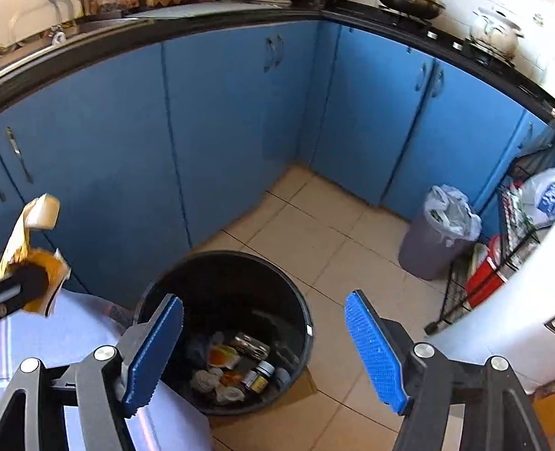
Input: Find the distance between the spot at <346, 186> and the camera.
Output: 1304mm.
Input: Using depth, how far is the spot at <410, 148> from the spot at <346, 186>?
Output: 381mm.
Input: What's the camera's distance to the spot at <161, 392>?
Output: 198mm.
Input: Which is the closer of the two, the spot at <325, 227> or the spot at <303, 175>?
Output: The spot at <325, 227>.
Input: Could you estimate how far the spot at <410, 148> is from the camera?
Output: 1001mm.
Input: Find out if the spot at <270, 153> is farther than 800mm from the camera
True or false?
Output: True.
Input: Tell me the distance from the viewpoint to the spot at <270, 355>.
Output: 511mm.
